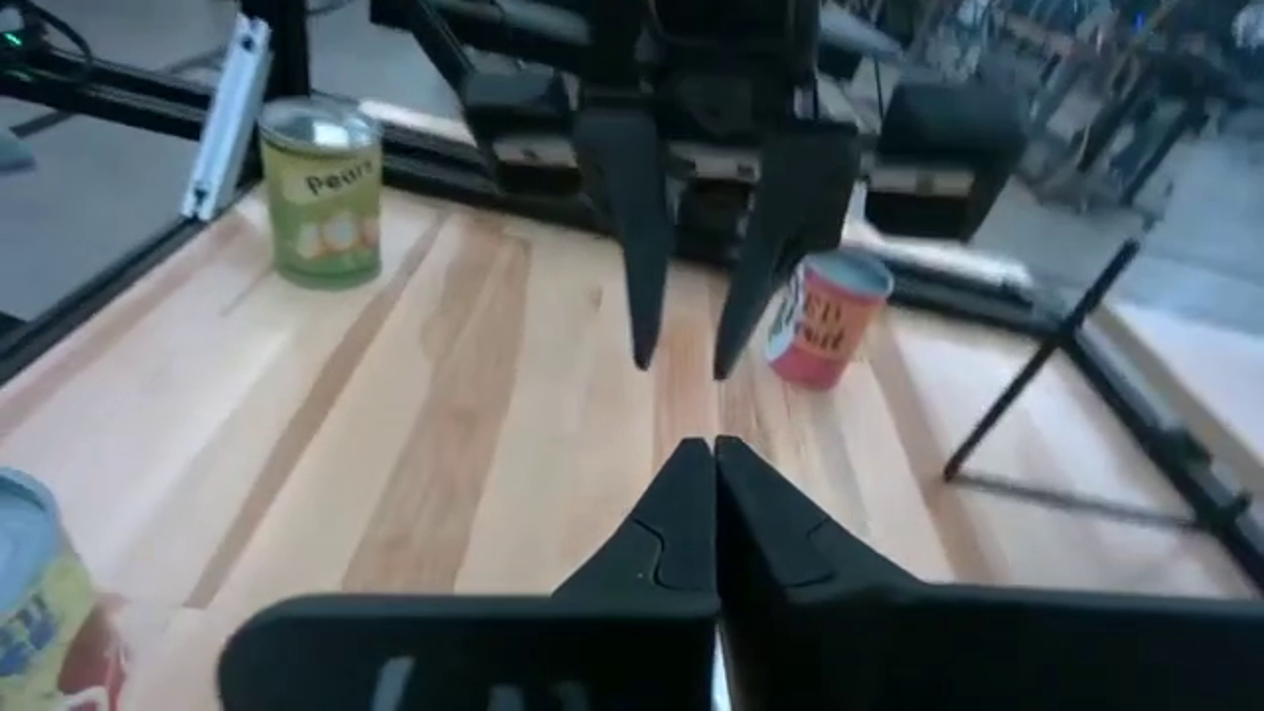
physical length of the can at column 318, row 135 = 0.118 m.
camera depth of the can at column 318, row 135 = 0.379 m.
